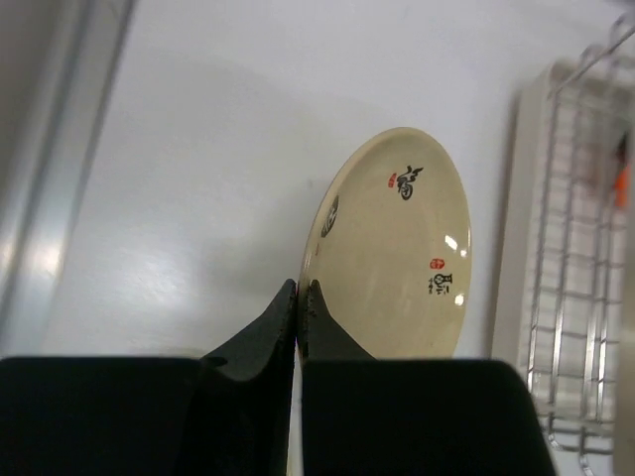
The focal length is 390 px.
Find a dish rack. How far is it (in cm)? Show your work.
Position in the image: (563, 262)
Endpoints: (563, 60), (563, 450)
Size in the image = 450 - 60 = 390 px
Real size ≈ 32.6 cm
Depth = focal length * real size / size in the image = 390 * 32.6 / 390 = 32.6 cm
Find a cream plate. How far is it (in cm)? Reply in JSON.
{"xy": [389, 257], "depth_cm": 19.7}
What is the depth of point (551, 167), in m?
0.300
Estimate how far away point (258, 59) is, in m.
0.302
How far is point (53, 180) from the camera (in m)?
0.265
